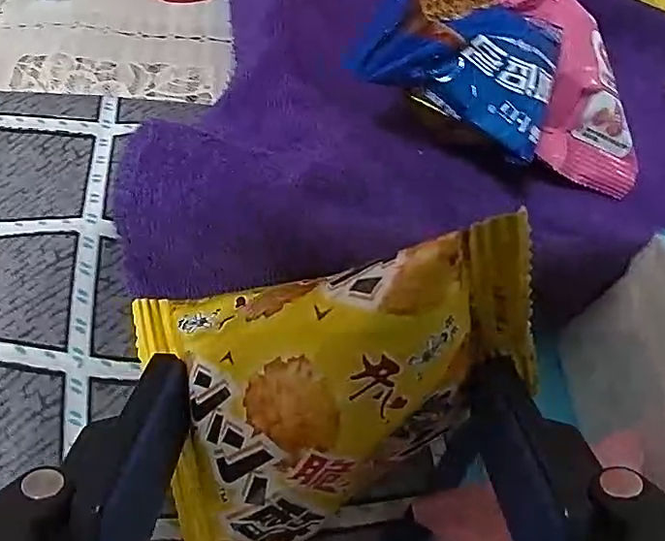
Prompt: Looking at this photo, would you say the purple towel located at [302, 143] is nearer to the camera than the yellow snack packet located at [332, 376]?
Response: Nope

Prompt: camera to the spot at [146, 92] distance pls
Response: 201 millimeters

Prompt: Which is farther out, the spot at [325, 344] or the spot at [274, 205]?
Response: The spot at [274, 205]

